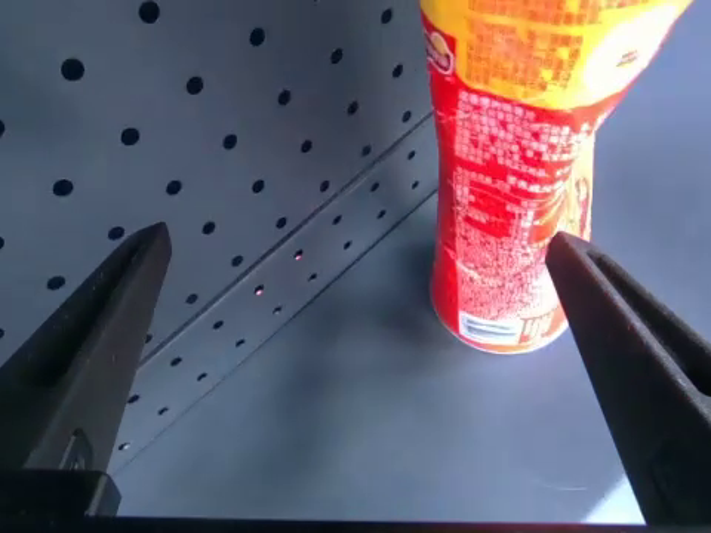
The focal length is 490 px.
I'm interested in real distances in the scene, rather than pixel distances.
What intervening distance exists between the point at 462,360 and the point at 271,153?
12.7 centimetres

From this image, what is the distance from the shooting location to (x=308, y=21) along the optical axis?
0.521 ft

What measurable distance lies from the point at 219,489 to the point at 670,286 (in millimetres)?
235

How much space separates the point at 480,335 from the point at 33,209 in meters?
0.18

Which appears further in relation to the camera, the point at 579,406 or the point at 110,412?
the point at 579,406

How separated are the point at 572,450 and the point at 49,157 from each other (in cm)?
21.7

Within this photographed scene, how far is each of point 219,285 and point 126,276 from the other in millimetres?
103

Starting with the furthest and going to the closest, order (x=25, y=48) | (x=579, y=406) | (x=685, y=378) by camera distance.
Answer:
(x=579, y=406) > (x=25, y=48) > (x=685, y=378)

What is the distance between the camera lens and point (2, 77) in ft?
0.36

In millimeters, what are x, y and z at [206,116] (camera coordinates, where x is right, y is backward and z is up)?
(-49, -155, 49)

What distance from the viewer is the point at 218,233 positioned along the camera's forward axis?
0.19 meters

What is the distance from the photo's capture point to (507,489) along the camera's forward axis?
19.7 cm

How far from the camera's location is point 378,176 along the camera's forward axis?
0.767 ft

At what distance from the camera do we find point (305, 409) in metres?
0.23

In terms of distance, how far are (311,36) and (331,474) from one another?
175 mm

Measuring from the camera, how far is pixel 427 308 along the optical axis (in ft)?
0.80

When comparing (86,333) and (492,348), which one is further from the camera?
(492,348)

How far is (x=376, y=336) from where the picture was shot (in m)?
0.24

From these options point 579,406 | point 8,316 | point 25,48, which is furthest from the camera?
point 579,406

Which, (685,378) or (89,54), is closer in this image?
(685,378)

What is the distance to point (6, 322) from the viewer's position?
5.86 inches

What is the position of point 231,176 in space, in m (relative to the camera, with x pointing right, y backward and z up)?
(-0.046, -0.177, 0.033)

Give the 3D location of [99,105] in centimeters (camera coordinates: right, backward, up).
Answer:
(-7.2, -13.1, 4.5)
